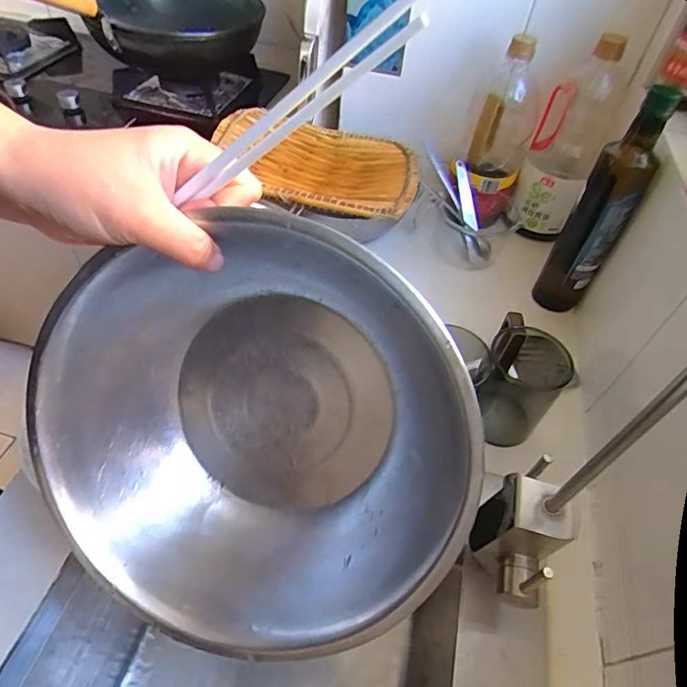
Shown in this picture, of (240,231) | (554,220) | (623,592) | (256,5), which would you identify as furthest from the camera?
(256,5)

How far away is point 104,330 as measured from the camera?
0.963 ft

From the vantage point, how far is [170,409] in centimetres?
36.6

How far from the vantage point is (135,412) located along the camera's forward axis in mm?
344

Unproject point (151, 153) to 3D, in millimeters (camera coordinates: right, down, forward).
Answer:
(-93, -92, 234)

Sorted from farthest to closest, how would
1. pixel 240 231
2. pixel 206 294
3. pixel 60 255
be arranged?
pixel 60 255
pixel 206 294
pixel 240 231

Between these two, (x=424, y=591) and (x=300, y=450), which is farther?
(x=300, y=450)

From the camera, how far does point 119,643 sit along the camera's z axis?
0.51 meters

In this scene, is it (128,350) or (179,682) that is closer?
(128,350)

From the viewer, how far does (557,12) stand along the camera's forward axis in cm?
68.2

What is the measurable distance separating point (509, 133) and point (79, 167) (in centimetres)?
57.0

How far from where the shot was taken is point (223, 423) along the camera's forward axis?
36.1 centimetres

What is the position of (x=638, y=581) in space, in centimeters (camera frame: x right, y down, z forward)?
(25.7, 20.7, 42.1)

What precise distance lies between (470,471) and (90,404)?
24.0 centimetres

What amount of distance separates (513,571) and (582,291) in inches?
15.38

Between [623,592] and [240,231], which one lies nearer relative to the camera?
[240,231]

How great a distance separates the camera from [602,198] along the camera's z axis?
0.55 meters

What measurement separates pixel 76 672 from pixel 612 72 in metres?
0.86

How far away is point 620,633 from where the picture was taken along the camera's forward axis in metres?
0.40

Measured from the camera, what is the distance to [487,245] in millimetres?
679

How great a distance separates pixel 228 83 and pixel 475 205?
23.60 inches

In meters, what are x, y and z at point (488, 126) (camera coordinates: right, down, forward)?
(0.195, -0.291, 0.648)

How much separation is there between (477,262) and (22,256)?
851 mm
